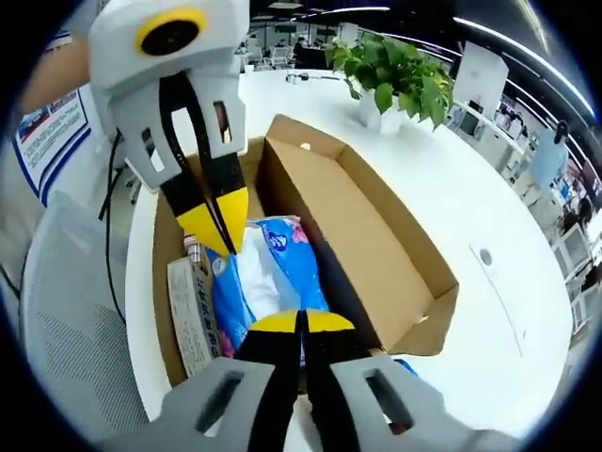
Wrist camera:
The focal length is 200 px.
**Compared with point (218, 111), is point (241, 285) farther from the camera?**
Yes.

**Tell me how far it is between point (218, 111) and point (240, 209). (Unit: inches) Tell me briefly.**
Straight-line distance, point (218, 111) to point (240, 209): 2.5 in.

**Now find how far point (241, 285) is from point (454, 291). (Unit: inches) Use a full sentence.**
Point (454, 291) and point (241, 285) sit about 9.0 in from each other.

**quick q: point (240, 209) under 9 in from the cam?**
Yes.

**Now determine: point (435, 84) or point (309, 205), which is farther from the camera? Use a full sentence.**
Of point (435, 84) and point (309, 205), the more remote from the camera is point (435, 84).

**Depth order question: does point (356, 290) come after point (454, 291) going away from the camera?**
No.

